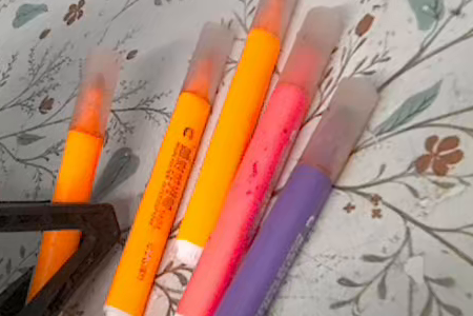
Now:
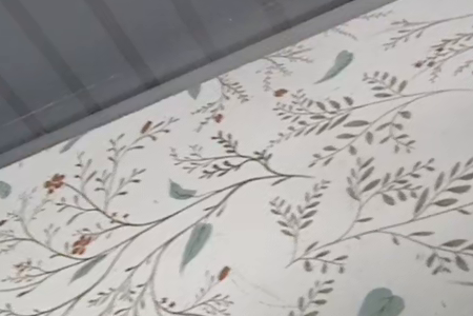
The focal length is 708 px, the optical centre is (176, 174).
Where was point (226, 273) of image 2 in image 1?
out of view
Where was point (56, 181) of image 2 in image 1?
out of view
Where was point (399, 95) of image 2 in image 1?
out of view
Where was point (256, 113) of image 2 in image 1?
out of view
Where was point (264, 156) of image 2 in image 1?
out of view
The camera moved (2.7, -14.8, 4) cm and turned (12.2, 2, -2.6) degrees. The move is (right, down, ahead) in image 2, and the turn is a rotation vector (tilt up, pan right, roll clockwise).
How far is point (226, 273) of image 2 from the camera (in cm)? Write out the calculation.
Same point in image 1: out of view, so can't triangulate
Depth by eye: about 37.7 cm
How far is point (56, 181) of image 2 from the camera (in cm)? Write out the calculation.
Same point in image 1: out of view, so can't triangulate
Depth by eye: about 51.6 cm
